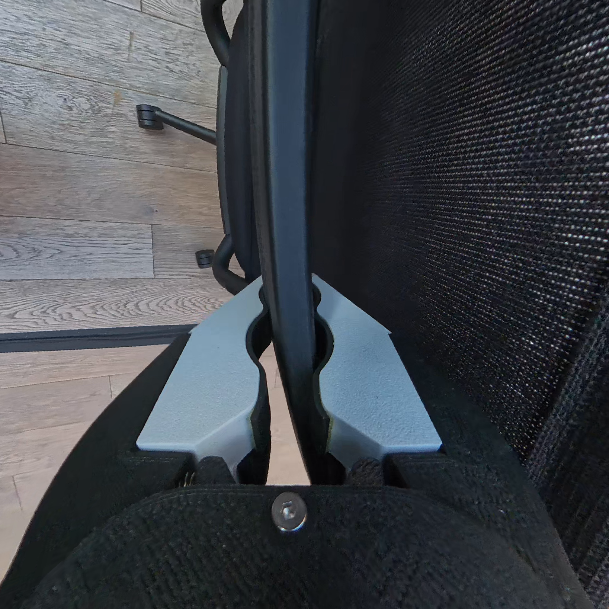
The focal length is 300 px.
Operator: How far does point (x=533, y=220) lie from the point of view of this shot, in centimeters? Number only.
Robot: 9.4
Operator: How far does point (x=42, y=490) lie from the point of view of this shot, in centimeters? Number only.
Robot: 99.8
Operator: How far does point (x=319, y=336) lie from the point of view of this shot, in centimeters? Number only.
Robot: 10.3
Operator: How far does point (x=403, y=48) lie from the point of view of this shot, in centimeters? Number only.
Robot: 15.4
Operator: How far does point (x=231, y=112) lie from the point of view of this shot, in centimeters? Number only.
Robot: 49.7
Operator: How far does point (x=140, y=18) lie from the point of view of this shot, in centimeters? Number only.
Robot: 70.1
